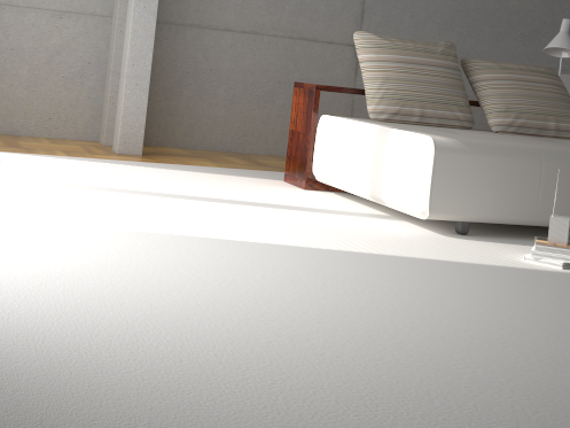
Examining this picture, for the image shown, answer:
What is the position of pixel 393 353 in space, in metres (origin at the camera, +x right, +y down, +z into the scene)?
(0.32, 0.40, 3.07)

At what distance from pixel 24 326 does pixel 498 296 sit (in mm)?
1965

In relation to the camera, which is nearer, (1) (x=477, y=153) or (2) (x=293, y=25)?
(1) (x=477, y=153)

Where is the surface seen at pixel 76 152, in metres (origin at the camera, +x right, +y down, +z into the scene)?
(-1.59, -0.47, 7.70)

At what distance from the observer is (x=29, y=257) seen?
3.78 m

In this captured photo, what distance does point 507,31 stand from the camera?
10000mm

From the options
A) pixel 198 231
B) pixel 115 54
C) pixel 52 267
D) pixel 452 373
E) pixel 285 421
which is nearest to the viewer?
pixel 285 421

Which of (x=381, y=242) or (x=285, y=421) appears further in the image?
(x=381, y=242)

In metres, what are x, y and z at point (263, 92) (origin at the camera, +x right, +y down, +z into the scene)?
(-0.20, -1.11, 9.21)

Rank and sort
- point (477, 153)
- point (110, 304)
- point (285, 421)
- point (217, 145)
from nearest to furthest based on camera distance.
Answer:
point (285, 421), point (110, 304), point (477, 153), point (217, 145)

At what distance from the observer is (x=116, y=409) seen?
2329 millimetres

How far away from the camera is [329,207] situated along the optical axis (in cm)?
617

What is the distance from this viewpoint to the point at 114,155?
7.76 metres

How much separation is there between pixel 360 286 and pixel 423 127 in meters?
2.68

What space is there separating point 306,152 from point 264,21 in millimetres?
2588

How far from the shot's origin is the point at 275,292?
145 inches

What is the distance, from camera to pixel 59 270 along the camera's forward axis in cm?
363

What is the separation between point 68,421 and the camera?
2220 millimetres

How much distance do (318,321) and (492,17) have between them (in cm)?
722

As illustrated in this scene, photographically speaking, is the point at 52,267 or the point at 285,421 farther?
the point at 52,267

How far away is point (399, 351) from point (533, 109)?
4270 millimetres

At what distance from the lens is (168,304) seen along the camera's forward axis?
3323 mm

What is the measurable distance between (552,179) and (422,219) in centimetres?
80
